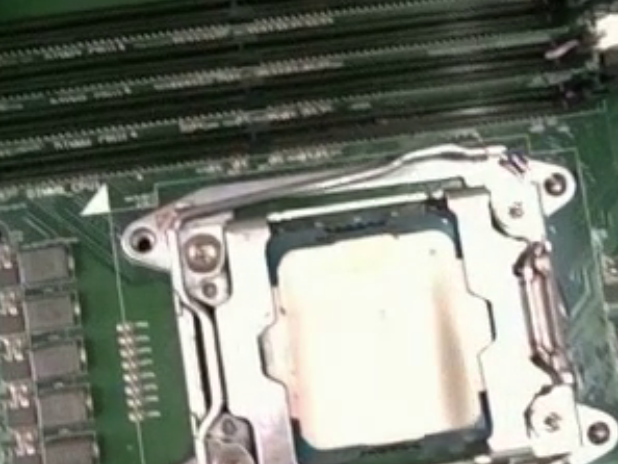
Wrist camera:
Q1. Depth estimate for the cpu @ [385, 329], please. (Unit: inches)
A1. Around 7.1 inches.

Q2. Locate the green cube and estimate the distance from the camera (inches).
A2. Green cube not visible.

